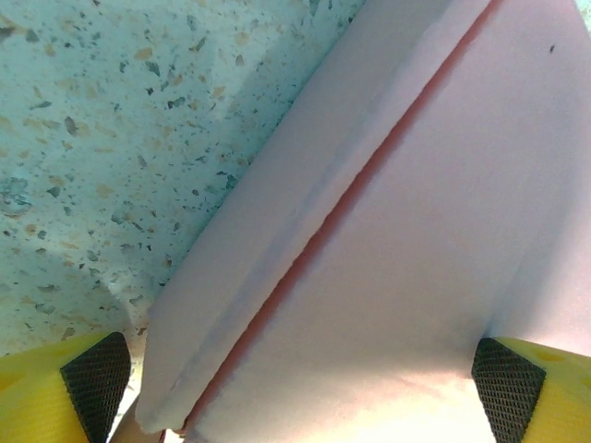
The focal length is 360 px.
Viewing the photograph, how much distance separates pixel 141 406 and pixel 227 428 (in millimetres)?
19

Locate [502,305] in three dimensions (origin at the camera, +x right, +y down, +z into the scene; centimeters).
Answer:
(6.2, 2.5, 10.7)

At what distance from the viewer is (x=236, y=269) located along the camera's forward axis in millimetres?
75

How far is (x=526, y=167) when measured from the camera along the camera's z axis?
0.092m

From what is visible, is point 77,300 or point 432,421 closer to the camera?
point 77,300

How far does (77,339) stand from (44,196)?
0.110 feet

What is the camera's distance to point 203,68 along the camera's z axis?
0.081m

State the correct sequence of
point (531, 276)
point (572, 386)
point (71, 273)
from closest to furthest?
1. point (572, 386)
2. point (71, 273)
3. point (531, 276)

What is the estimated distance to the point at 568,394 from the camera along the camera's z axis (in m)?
0.062

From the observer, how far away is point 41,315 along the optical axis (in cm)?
8.6

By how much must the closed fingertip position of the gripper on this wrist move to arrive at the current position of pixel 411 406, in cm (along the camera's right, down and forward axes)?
(3.2, 1.9, 0.9)

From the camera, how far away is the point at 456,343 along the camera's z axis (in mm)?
102

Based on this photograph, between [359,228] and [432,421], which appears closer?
[359,228]

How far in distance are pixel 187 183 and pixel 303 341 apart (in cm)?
4.6

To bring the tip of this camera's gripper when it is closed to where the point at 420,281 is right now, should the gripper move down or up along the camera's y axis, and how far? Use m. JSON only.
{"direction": "up", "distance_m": 0.019}

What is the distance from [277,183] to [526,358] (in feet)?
0.210

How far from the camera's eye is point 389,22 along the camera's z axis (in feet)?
0.252

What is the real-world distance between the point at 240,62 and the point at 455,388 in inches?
4.36

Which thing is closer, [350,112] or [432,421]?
[350,112]

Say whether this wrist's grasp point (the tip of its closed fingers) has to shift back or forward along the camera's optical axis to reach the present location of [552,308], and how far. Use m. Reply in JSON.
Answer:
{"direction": "forward", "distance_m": 0.027}

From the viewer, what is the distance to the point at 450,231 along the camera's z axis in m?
0.087

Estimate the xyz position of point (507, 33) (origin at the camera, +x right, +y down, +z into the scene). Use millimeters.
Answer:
(44, -39, 74)

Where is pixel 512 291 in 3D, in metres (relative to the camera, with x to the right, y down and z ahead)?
(0.065, 0.021, 0.107)

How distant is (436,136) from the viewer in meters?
0.075

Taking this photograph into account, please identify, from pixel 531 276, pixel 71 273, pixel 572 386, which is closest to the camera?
pixel 572 386

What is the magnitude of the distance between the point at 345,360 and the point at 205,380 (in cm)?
3.3

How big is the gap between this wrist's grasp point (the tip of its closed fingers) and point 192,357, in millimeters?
31
